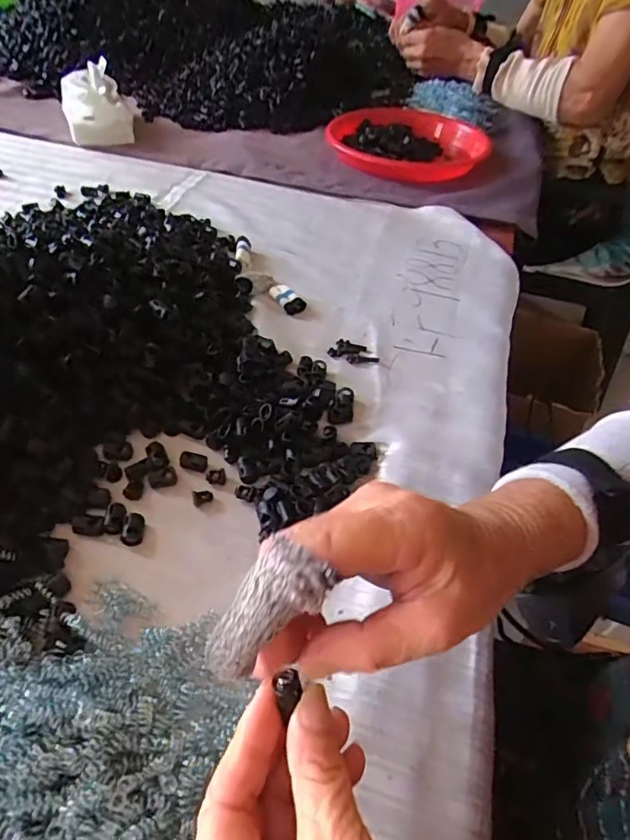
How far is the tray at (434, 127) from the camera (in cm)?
70.7
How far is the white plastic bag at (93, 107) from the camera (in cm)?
77.5
